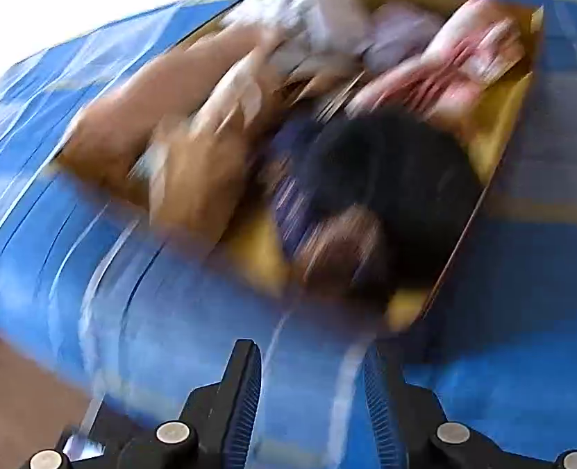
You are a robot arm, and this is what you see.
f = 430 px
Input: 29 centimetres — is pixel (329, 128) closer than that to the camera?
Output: Yes.
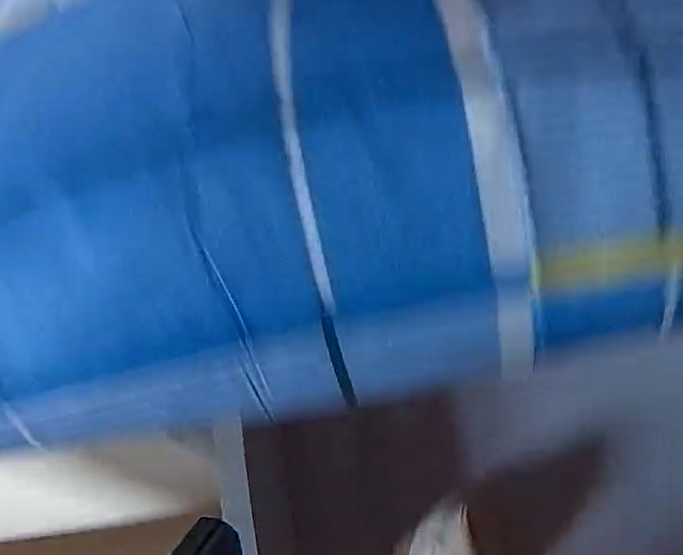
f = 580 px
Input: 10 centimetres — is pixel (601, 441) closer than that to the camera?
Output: No.
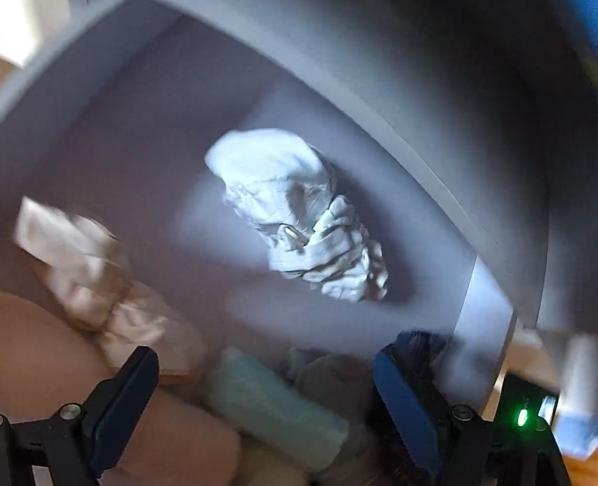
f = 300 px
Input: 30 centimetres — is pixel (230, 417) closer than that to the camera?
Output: Yes.
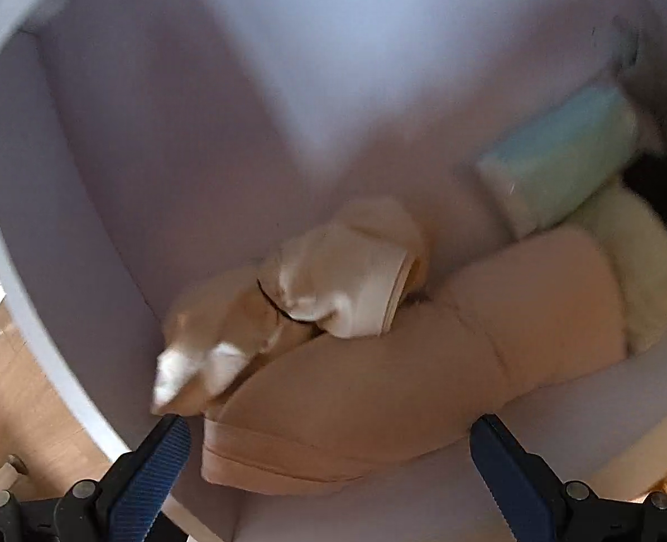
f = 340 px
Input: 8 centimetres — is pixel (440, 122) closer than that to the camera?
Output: No.
